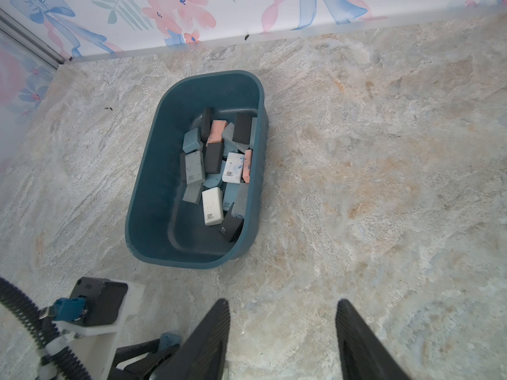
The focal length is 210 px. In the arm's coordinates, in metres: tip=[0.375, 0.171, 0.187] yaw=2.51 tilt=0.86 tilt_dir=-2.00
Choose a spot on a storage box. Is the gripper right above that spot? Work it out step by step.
Storage box: pixel (148, 184)
Going straight down, the gripper lands at: (318, 292)
Offset right in the image ≈ -0.218 m
Offset up in the image ≈ 0.123 m
Image right, in the arm's axes = (cos(yaw), sin(yaw)) = (cos(2.51), sin(2.51)) = (-0.807, 0.590)
Image up, in the arm's axes = (-sin(yaw), cos(yaw)) = (-0.590, -0.807)
Move = offset right × image right + offset up × image up = -0.218 × (-0.807, 0.590) + 0.123 × (-0.590, -0.807) = (0.103, -0.228) m
New position = tip + move = (0.375, 0.171) + (0.103, -0.228) = (0.478, -0.057) m
Length of the move = √(0.103² + (-0.228)²) = 0.250 m
Lined up (within 0.02 m)? 0.250 ≥ 0.02, so no
